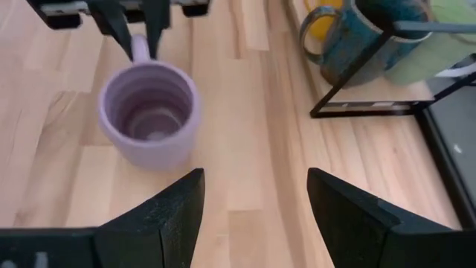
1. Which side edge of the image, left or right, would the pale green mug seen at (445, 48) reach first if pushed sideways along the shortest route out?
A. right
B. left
A. right
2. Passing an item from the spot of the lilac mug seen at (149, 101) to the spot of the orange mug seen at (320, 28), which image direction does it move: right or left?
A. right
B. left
A. right
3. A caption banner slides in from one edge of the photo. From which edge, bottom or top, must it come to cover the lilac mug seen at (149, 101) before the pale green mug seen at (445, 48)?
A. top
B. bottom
B. bottom
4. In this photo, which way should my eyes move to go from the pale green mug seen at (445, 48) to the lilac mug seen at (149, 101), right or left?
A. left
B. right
A. left
